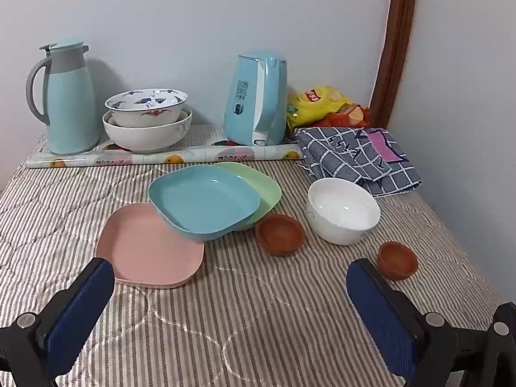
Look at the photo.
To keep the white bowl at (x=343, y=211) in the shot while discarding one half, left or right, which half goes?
left
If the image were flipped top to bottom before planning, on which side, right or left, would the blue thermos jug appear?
left
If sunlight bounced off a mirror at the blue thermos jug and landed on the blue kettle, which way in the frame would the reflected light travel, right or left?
right
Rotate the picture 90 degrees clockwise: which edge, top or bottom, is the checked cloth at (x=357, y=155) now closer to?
bottom
